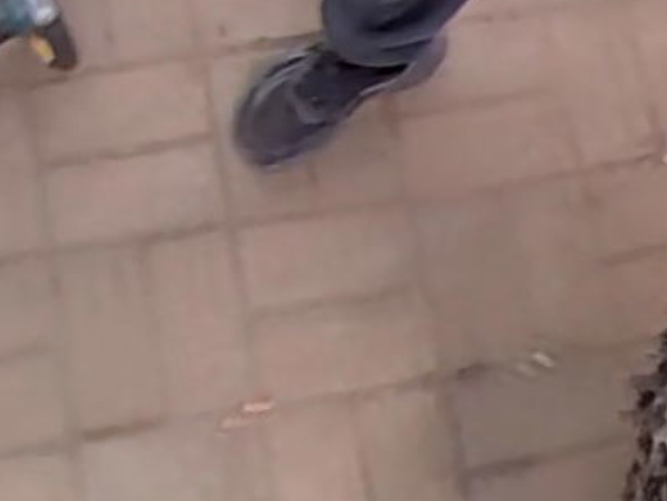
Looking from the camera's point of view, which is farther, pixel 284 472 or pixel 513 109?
pixel 513 109

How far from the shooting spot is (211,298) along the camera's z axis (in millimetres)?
1082

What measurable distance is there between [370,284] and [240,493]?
25.2 cm

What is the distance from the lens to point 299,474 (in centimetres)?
104.4

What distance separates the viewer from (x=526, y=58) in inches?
46.44

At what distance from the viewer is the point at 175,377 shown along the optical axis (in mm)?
1066

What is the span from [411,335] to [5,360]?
1.361ft

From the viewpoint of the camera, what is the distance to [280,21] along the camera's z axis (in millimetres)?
1180

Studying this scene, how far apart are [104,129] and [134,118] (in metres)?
0.035

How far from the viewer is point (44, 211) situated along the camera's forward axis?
1.054 meters

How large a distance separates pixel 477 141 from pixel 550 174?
89 mm

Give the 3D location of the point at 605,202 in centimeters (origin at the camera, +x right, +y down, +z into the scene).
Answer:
(29.9, -5.3, 117.1)

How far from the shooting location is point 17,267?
3.372 feet

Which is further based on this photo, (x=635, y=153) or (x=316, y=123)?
(x=635, y=153)

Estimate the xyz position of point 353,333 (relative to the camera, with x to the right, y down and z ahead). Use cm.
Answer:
(2.0, 8.6, 107.5)

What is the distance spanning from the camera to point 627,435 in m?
1.124

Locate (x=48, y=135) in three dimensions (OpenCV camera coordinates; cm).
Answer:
(-29.9, -12.1, 107.0)

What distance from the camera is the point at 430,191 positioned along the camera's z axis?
1.130 m

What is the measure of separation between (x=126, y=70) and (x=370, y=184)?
291 mm

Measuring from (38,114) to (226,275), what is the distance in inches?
10.25
